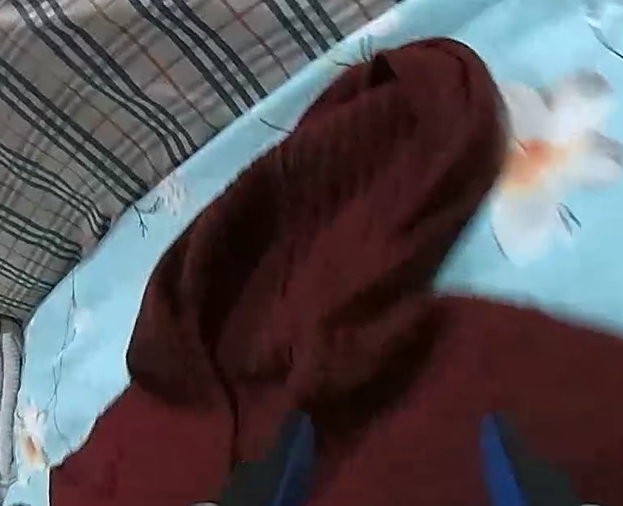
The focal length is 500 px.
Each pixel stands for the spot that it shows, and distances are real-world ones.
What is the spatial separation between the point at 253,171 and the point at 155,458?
0.197 meters

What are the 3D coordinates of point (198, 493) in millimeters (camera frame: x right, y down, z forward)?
(-71, 137, 259)

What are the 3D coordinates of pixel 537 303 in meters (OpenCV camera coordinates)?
(0.091, 0.020, 0.184)

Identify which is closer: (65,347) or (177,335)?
(177,335)

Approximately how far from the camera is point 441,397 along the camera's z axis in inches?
7.36

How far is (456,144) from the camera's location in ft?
0.752

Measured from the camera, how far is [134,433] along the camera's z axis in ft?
1.076

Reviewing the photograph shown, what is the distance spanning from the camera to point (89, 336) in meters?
0.471

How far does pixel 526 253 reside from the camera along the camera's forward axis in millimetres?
199

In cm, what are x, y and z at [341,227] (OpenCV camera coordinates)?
(1.7, -1.5, 28.4)

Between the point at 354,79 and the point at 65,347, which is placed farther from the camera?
the point at 65,347

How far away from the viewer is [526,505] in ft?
0.245

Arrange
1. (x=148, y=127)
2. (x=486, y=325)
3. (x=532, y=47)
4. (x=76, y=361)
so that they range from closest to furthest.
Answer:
(x=486, y=325) → (x=532, y=47) → (x=148, y=127) → (x=76, y=361)

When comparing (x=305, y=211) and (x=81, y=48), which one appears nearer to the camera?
(x=305, y=211)

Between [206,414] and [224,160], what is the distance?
205mm

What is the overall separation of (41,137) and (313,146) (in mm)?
299

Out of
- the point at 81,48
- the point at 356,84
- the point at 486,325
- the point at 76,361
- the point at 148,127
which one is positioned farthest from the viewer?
the point at 76,361

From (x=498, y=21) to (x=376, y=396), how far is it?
239 mm

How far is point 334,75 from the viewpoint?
1.123 feet

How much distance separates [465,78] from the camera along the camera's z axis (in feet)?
0.780

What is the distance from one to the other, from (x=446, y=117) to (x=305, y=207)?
0.101 m

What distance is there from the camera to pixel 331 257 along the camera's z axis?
0.279 metres

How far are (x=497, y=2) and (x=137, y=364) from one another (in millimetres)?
331
